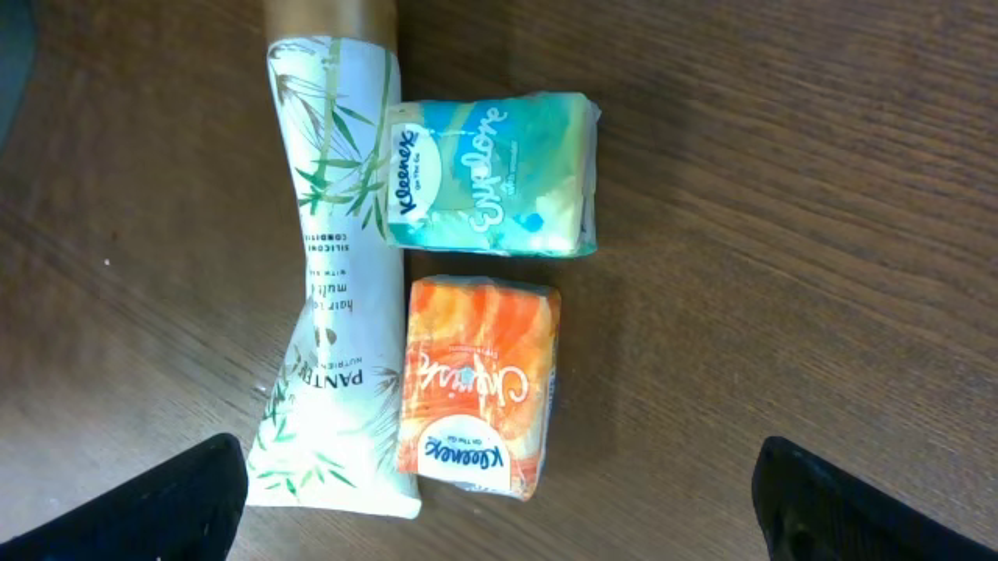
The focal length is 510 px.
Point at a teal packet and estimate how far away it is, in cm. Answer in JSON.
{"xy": [490, 172], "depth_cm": 16.8}
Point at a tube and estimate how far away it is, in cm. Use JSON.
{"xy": [320, 465], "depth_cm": 19.1}
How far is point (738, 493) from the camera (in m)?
0.173
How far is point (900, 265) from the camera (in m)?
0.156
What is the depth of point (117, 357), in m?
0.276
